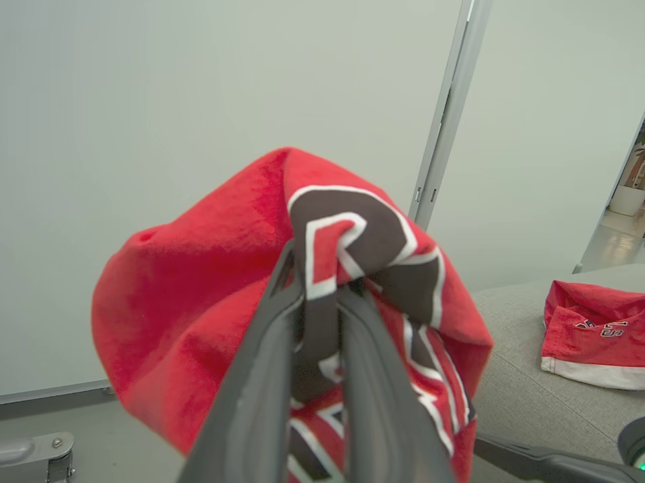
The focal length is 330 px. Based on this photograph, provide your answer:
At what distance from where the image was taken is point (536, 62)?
81.0 cm

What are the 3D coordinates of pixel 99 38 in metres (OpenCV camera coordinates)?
(-0.298, -0.272, 0.404)

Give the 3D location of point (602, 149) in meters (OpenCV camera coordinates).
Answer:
(0.948, -0.313, 1.113)

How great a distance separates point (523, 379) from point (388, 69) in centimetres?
58.2

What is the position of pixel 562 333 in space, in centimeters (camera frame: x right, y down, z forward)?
(33.8, 13.0, 47.3)

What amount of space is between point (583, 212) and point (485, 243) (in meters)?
0.521

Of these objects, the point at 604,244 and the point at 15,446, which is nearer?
the point at 15,446

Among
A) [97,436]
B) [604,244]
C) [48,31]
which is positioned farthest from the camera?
[604,244]

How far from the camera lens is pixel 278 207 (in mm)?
100

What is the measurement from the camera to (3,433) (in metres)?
0.546

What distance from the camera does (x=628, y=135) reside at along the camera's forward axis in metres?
1.158

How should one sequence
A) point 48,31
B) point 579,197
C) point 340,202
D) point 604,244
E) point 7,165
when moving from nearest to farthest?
point 340,202, point 48,31, point 7,165, point 579,197, point 604,244

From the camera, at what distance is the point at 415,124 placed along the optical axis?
733mm

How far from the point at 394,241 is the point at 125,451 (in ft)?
2.405

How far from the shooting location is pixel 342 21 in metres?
0.551

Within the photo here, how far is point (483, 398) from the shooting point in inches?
19.48

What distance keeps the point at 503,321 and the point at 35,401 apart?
2.978ft

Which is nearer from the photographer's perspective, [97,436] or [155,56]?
[155,56]

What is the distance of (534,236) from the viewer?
1.126 metres

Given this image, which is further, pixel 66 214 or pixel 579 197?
pixel 579 197

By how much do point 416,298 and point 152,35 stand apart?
52.8cm

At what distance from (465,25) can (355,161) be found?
37.3cm

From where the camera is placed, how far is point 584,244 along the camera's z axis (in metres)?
1.330
